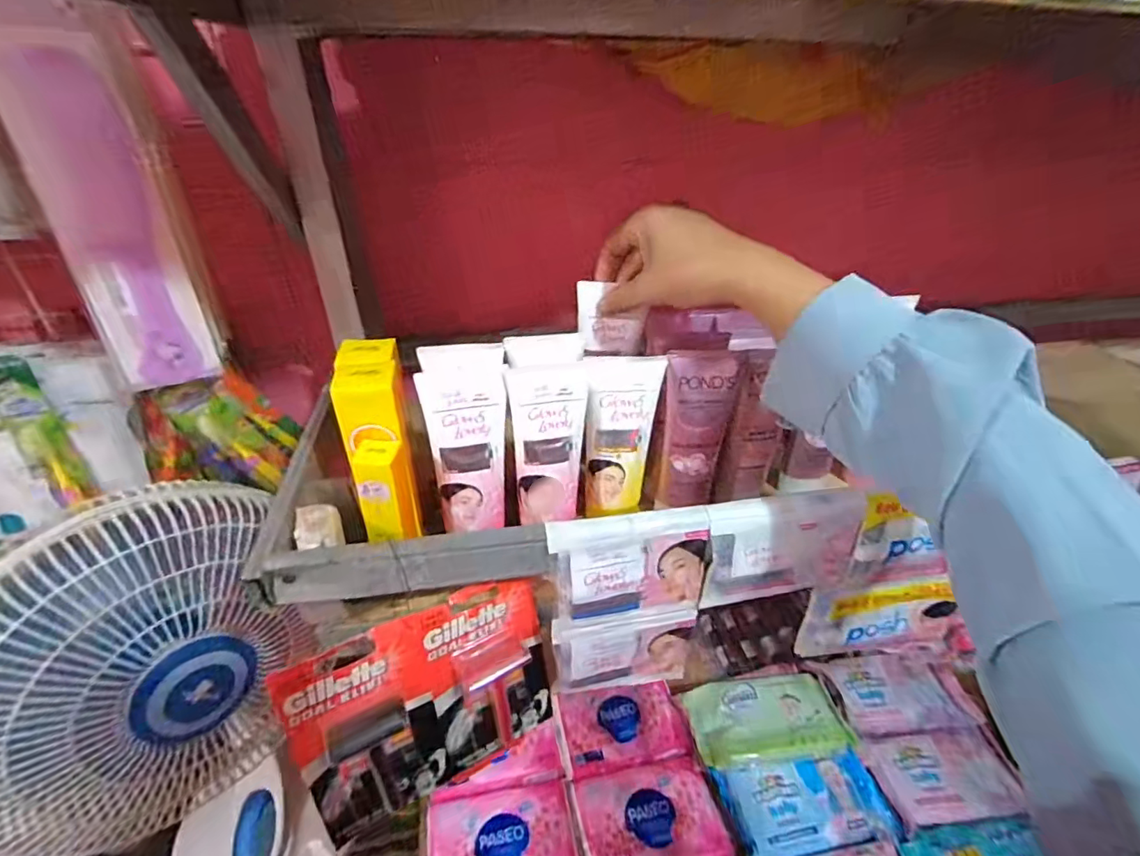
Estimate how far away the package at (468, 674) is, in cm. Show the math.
Opposite edges: (529, 583), (420, 794)
Real span ~ 17.2 cm
Span in pixels = sqrt((529 - 420)**2 + (794 - 583)**2) = 237 px
Focal length ~ 520 px
Distance from the camera = focal length * real span / span in pixels = 520 * 17.2 / 237 = 37.7 cm
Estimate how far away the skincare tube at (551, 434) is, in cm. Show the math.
Opposite edges: (544, 366), (560, 521)
Real span ~ 11.3 cm
Span in pixels = sqrt((560 - 544)**2 + (521 - 366)**2) = 156 px
Distance from the camera = focal length * real span / span in pixels = 520 * 11.3 / 156 = 37.7 cm
